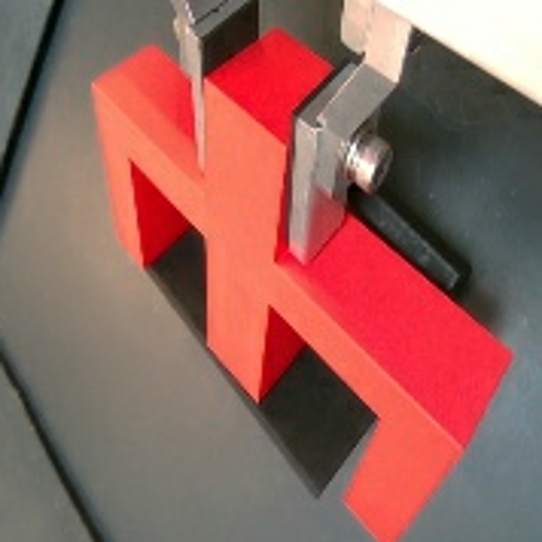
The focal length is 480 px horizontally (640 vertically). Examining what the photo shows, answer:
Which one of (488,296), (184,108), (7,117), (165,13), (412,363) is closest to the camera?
(412,363)

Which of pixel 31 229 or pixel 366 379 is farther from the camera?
pixel 31 229

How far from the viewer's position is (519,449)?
190 mm

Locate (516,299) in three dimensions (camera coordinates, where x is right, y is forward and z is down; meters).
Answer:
(0.095, 0.190, 0.009)

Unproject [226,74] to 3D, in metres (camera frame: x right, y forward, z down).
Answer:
(-0.012, 0.131, -0.040)

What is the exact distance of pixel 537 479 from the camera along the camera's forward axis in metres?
0.188

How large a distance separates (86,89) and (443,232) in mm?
221

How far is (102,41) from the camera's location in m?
0.286

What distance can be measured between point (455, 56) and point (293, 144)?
0.363ft

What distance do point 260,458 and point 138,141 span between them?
13.6cm

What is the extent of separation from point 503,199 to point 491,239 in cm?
1.2

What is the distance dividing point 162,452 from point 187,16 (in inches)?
7.89

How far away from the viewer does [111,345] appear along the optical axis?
0.949ft

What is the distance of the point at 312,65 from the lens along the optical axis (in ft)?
0.447

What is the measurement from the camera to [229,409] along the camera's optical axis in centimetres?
25.1

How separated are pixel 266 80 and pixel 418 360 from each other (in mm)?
71

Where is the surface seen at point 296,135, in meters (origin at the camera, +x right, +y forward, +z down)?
(0.006, 0.115, -0.024)

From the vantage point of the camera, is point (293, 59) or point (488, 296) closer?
point (293, 59)

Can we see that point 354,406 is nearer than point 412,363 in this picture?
No

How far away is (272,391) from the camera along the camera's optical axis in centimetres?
20.4

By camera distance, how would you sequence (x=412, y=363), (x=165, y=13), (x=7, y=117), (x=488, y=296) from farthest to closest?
(x=7, y=117)
(x=165, y=13)
(x=488, y=296)
(x=412, y=363)

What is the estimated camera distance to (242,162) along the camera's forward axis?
13.2 cm

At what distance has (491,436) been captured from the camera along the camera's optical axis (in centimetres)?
19.5
